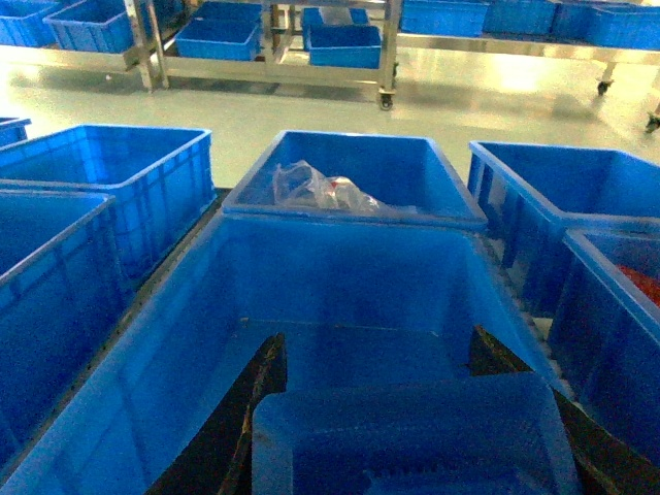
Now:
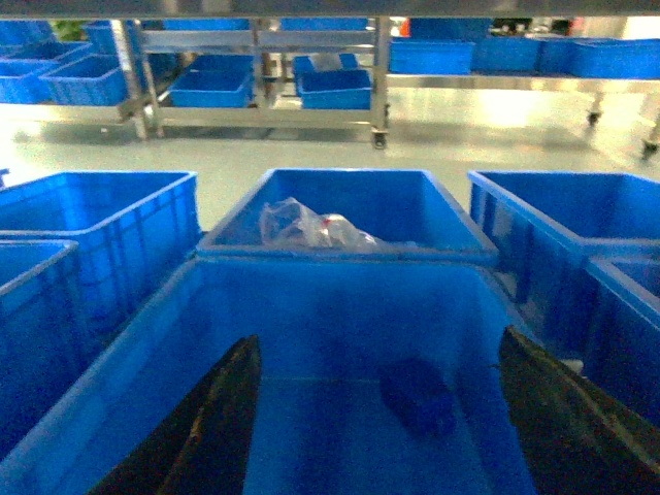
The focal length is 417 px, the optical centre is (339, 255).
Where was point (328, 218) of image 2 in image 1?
[335, 180]
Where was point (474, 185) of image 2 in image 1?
[474, 155]
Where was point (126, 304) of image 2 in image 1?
[151, 253]
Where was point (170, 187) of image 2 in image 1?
[189, 144]
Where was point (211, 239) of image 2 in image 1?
[234, 198]
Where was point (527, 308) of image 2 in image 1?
[512, 272]
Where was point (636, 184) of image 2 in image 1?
[627, 162]
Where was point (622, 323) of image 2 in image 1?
[587, 287]
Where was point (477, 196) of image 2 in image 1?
[476, 166]
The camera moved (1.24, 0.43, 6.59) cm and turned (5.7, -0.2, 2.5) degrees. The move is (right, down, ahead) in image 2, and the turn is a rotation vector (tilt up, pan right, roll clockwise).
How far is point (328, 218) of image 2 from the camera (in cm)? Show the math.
Same point in image 1: (335, 180)
Lens distortion: small
Corrected for the turn = (335, 180) rotated by (-5.7, 0.2, -2.5) degrees = (334, 222)
Disparity in x = 334 - 328 = 6 px, too small to triangulate
Depth: about 82.4 cm
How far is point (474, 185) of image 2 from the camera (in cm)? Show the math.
Same point in image 1: (474, 155)
Lens distortion: small
Corrected for the turn = (474, 155) rotated by (-5.7, 0.2, -2.5) degrees = (469, 192)
Disparity in y = 192 - 185 = 7 px, too small to triangulate
Depth: about 85.8 cm
